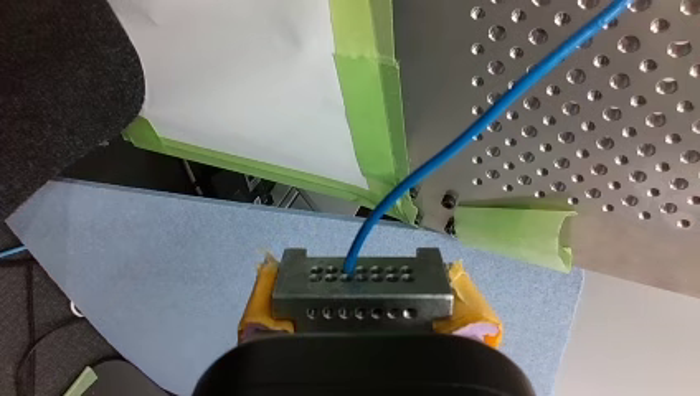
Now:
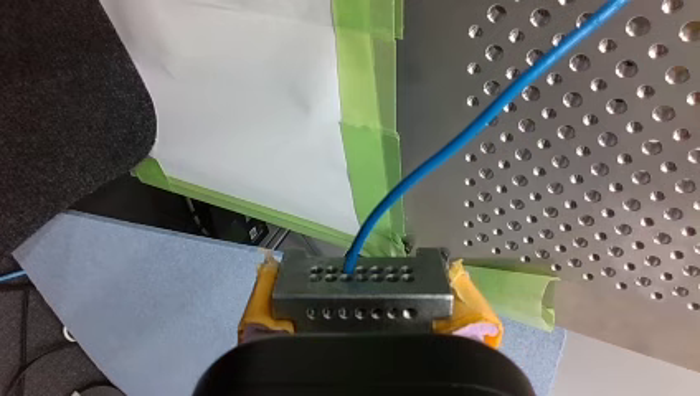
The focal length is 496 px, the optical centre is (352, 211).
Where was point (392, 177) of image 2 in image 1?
[393, 116]
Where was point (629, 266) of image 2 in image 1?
[653, 192]
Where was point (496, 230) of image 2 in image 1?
[507, 164]
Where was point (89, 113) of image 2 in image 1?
[73, 70]
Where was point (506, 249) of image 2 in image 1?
[518, 185]
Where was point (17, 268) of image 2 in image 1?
[17, 243]
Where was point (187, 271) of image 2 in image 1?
[187, 234]
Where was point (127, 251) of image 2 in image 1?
[125, 217]
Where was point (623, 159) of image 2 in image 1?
[646, 66]
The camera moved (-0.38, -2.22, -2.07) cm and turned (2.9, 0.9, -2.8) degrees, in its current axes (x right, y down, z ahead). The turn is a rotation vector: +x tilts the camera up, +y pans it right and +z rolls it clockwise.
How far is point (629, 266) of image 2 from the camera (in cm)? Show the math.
In image 1: (653, 192)
Lens distortion: small
Corrected for the turn = (653, 192) rotated by (-2.9, -0.9, 2.8) degrees = (642, 232)
Disparity in y = 232 - 266 = -34 px
Pixels from centre = 232 - 211 = 21 px
Depth = (focal length * move down - pixels from centre * move ahead) / disparity = (496 * (-2.22) - 21 * (-2.07)) / (-34) = (-1101.12 - (-43.47)) / (-34) = -1057.65 / (-34) = 31.1 cm
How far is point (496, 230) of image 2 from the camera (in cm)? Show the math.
In image 1: (507, 164)
Lens distortion: small
Corrected for the turn = (507, 164) rotated by (-2.9, -0.9, 2.8) degrees = (500, 197)
Disparity in y = 197 - 230 = -33 px
Pixels from centre = 197 - 211 = -14 px
Depth = (focal length * move down - pixels from centre * move ahead) / disparity = (496 * (-2.22) - (-14) * (-2.07)) / (-33) = (-1101.12 - 28.98) / (-33) = -1130.1 / (-33) = 34.2 cm
